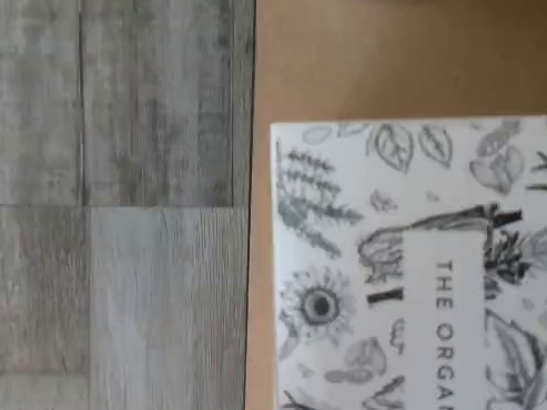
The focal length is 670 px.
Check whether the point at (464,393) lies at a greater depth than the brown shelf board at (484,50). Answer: nope
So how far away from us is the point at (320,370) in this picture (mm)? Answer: about 124 mm
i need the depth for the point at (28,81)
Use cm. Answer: about 39.0 cm
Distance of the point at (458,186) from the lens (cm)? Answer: about 12.2 cm
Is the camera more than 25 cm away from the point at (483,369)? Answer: nope
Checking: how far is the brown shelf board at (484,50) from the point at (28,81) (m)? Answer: about 0.251 m
